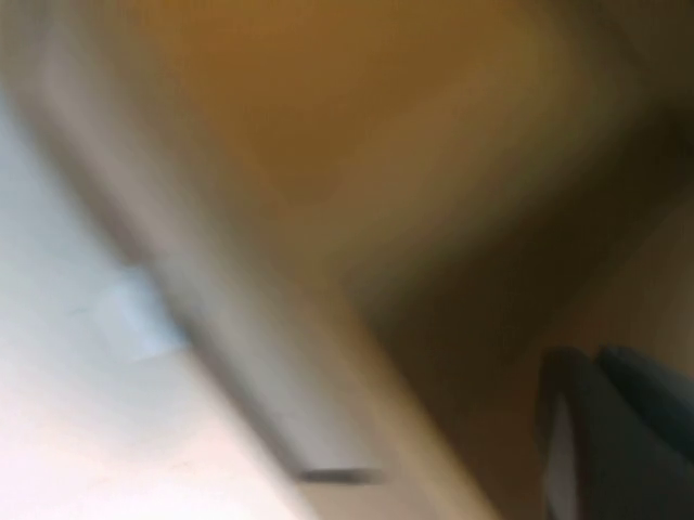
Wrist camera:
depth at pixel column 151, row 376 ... 0.361m
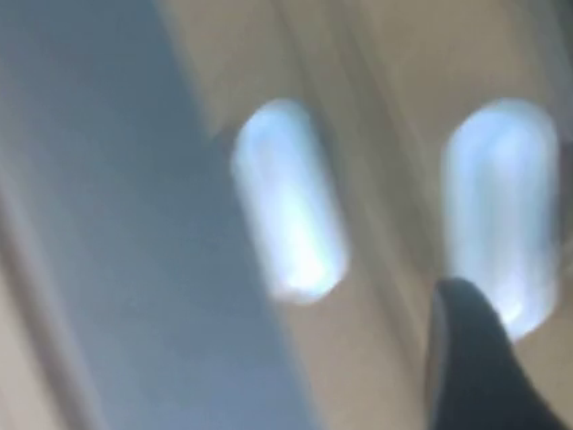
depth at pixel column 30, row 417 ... 0.225m
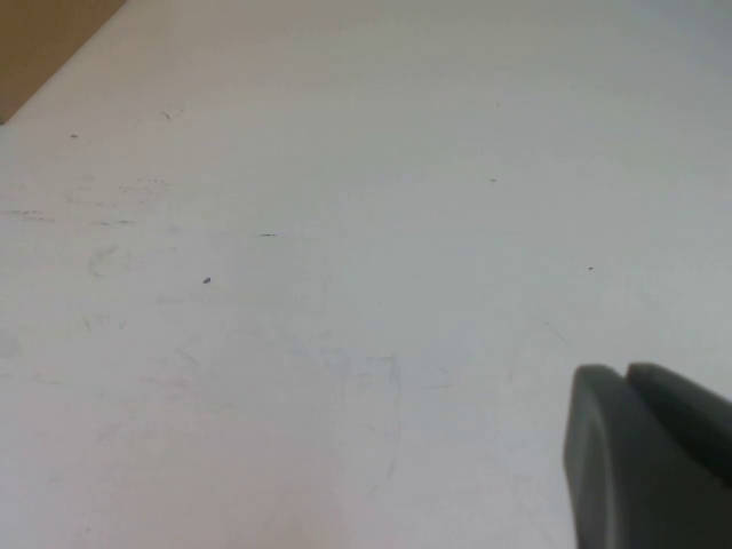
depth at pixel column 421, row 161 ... 0.430m
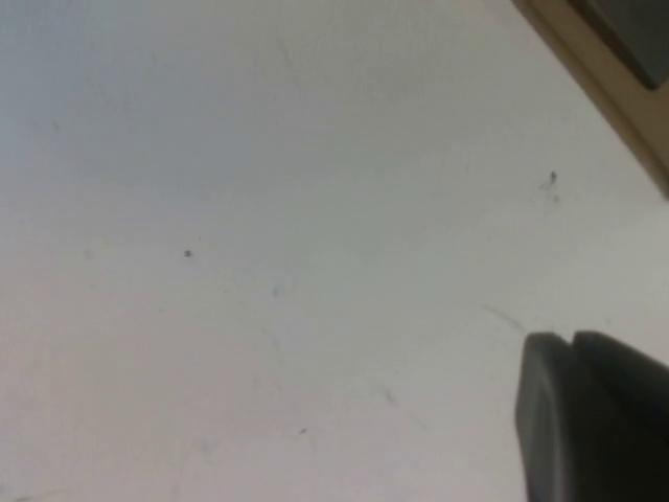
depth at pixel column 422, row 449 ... 0.296m
